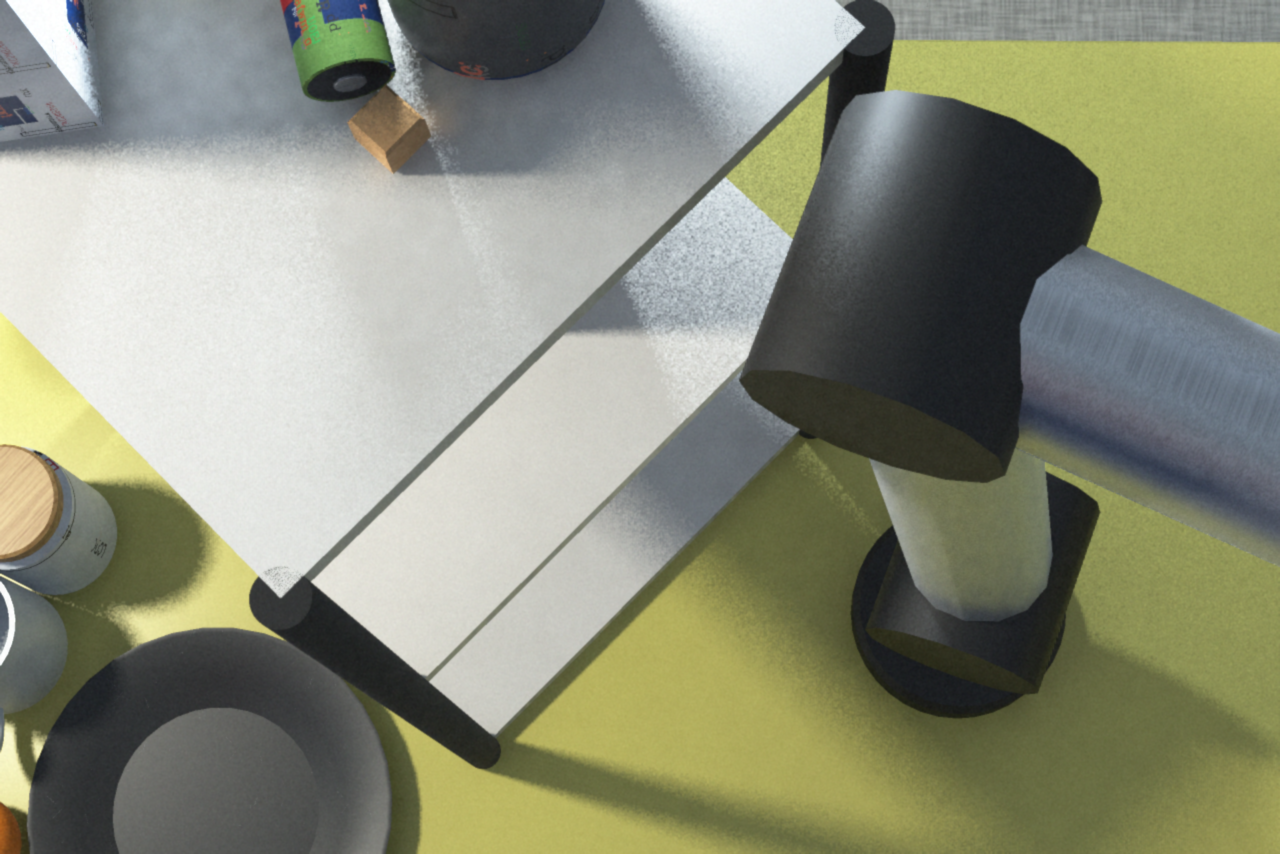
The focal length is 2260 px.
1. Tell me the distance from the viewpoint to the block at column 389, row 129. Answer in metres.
0.77 m
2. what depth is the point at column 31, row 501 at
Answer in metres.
1.28 m
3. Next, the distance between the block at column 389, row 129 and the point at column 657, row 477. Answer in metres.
0.62 m
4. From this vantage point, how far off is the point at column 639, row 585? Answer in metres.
1.36 m
